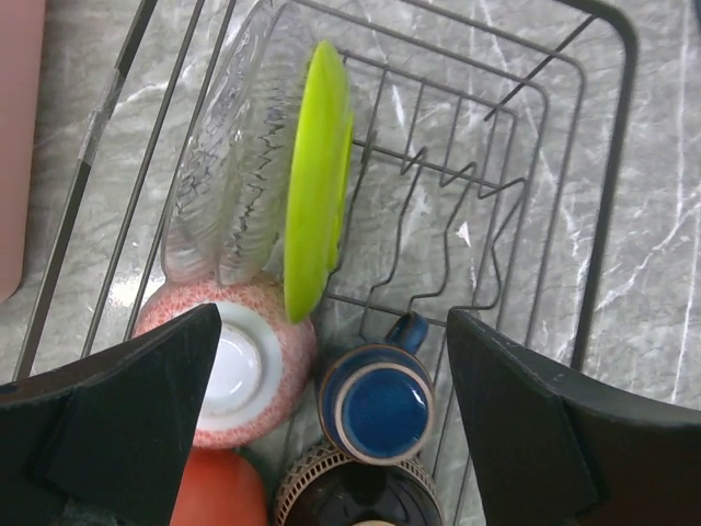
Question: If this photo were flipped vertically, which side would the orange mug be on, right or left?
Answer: left

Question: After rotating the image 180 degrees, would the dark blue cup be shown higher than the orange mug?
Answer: no

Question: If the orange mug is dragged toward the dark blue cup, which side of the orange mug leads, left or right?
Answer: right

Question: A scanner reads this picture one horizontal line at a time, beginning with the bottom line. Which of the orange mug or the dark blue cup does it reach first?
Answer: the orange mug

